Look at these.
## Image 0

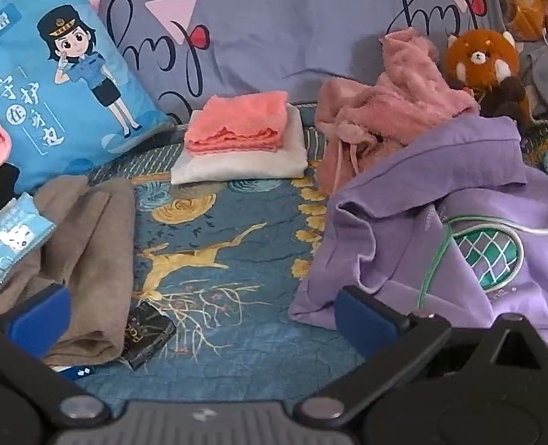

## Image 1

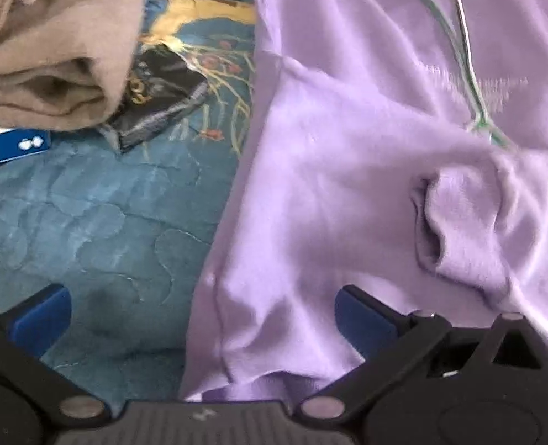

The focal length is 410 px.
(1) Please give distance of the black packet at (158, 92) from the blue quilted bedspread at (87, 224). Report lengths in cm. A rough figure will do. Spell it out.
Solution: nine centimetres
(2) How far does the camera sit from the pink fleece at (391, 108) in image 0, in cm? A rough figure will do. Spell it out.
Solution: fifty-seven centimetres
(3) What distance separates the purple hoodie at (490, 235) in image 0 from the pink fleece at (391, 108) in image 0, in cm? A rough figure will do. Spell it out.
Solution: twenty-five centimetres
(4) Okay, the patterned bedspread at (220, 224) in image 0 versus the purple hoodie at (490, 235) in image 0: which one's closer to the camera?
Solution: the purple hoodie
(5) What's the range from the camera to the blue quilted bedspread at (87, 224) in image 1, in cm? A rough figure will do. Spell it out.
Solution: nineteen centimetres
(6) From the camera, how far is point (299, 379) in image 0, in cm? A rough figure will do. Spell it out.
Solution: thirty-seven centimetres
